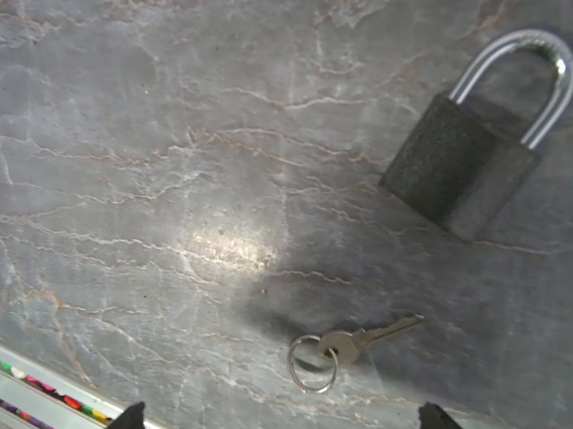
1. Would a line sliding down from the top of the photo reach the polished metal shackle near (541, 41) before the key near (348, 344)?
yes
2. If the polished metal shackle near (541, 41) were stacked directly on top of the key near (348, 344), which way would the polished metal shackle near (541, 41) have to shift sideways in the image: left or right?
left
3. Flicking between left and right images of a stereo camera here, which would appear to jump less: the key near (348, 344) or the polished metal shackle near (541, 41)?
the key
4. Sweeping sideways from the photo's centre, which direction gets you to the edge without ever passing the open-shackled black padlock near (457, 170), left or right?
left
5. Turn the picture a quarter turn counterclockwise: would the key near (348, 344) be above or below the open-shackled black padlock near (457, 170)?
below
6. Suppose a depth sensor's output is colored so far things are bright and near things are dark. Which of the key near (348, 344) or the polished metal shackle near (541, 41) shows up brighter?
the key
